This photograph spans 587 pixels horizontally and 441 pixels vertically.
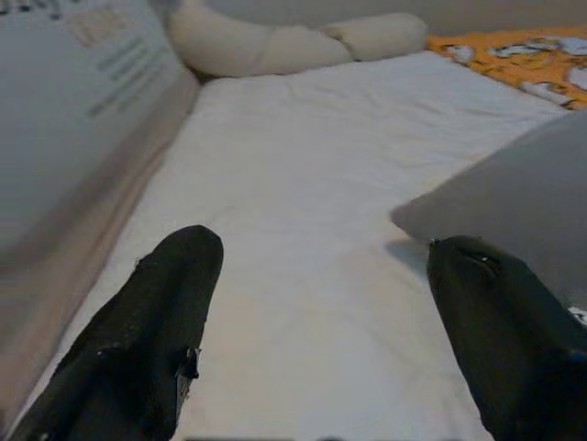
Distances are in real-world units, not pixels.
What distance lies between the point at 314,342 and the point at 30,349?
0.825 feet

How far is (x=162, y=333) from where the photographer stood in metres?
0.06

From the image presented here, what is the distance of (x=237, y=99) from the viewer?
91.4 centimetres

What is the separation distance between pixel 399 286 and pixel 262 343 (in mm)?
144

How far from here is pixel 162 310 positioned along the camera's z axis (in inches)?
2.57

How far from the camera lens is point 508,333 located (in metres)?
0.07

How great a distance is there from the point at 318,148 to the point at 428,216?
0.34 metres

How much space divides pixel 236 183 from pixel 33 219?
0.915 feet

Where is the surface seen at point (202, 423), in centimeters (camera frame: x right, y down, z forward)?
(-7.1, 14.6, 27.2)

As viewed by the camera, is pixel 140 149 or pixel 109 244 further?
pixel 140 149

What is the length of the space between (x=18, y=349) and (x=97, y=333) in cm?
34.9

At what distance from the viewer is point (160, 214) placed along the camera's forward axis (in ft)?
1.71

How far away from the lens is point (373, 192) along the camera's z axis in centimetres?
52.2

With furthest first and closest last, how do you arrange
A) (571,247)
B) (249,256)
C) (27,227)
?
1. (249,256)
2. (27,227)
3. (571,247)

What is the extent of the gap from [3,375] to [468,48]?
3.844 feet

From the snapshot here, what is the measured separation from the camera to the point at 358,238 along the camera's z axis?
1.438 ft

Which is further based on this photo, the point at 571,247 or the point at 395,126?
the point at 395,126

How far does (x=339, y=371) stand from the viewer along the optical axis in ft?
0.98

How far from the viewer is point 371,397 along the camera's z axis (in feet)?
0.92

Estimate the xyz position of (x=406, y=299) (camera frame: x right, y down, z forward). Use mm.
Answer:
(102, 73, 356)

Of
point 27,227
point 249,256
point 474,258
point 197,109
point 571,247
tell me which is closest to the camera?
point 474,258

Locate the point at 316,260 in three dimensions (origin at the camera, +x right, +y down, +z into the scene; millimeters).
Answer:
(19, 43, 412)

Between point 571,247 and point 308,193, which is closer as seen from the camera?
point 571,247
